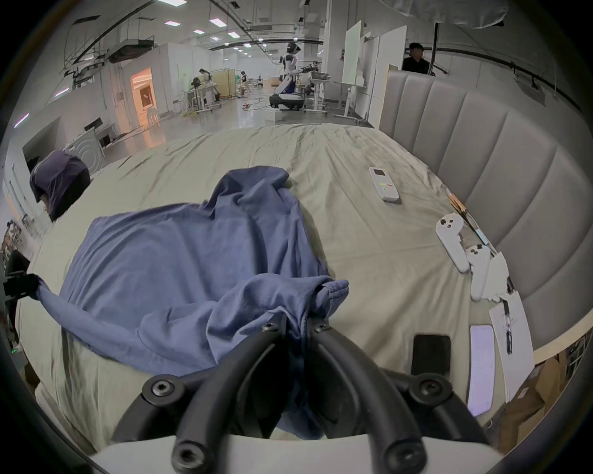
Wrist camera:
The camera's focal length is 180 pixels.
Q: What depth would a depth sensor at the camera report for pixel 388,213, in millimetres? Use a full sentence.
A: The depth of pixel 388,213 is 345 millimeters.
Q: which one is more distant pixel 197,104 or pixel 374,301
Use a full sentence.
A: As for pixel 197,104 and pixel 374,301, the farther away is pixel 197,104.
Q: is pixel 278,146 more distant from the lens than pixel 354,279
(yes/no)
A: Yes.
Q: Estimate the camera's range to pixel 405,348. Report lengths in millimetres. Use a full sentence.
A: The range from the camera to pixel 405,348 is 178 millimeters.
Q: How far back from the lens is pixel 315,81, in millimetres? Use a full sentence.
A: In camera coordinates, pixel 315,81 has a depth of 2751 millimeters.
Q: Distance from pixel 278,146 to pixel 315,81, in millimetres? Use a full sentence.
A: The distance separating pixel 315,81 and pixel 278,146 is roughly 3639 millimeters.
